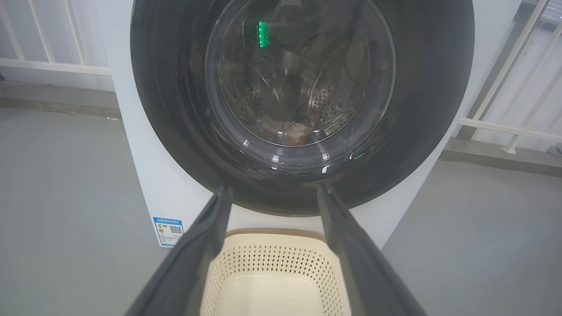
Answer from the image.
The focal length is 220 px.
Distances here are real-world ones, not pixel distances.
Query: How far is point [160, 206] located from point [90, 258]?
Result: The distance is about 240 mm.
Query: Give the depth of point [151, 27] relative to the camera.
Result: About 252 mm from the camera.
Query: From the camera, how far is point [160, 206]?
Result: 453 mm.
Query: Determine whether point [90, 258] is positioned at a distance of less than 200 mm from the camera.
Result: No
Query: Which is the more faraway one, point [198, 52] or point [416, 229]?
Result: I'd go with point [416, 229].
Query: Point [457, 272] is less than 300 mm from camera, true?
Result: No
